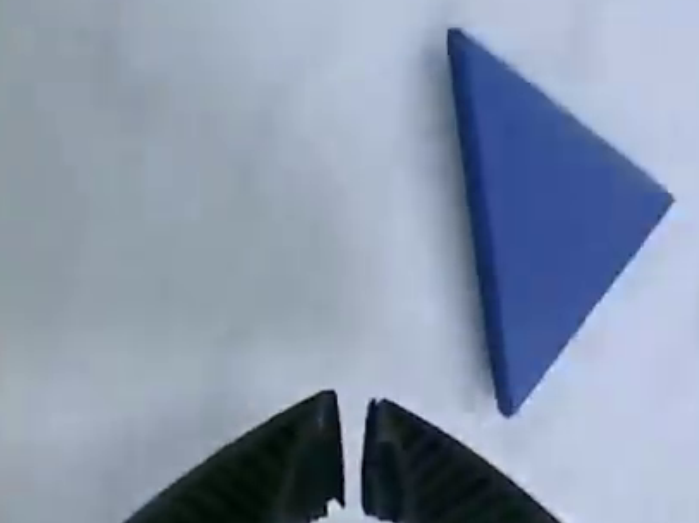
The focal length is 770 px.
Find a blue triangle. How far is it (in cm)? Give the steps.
Pixel: (562, 209)
Opposite edges: (472, 224), (670, 196)
Span in the image = sqrt((670 - 472)**2 + (224 - 196)**2) = 200 px
Actual span ~ 3.4 cm
Distance from the camera = focal length * actual span / span in the image = 770 * 3.4 / 200 = 13.1 cm
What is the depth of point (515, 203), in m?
0.13
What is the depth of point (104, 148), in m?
0.14
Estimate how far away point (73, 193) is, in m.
0.14
